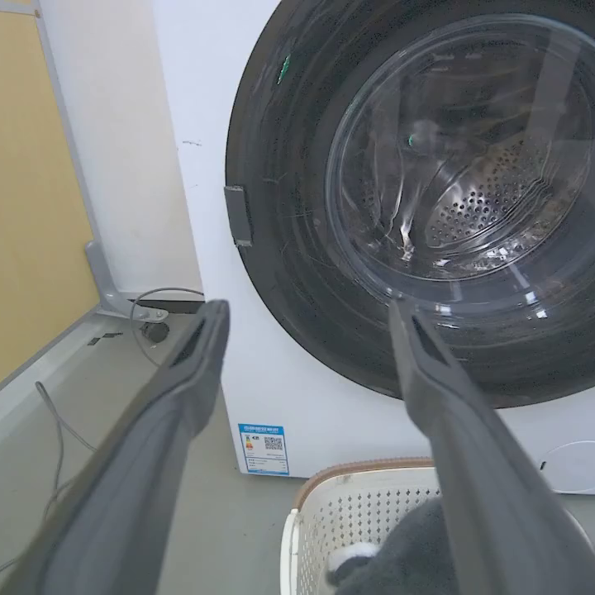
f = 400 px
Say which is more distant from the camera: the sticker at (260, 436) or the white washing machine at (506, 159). the sticker
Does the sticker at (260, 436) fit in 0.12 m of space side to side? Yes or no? yes
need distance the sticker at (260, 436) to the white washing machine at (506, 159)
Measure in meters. 0.489 m
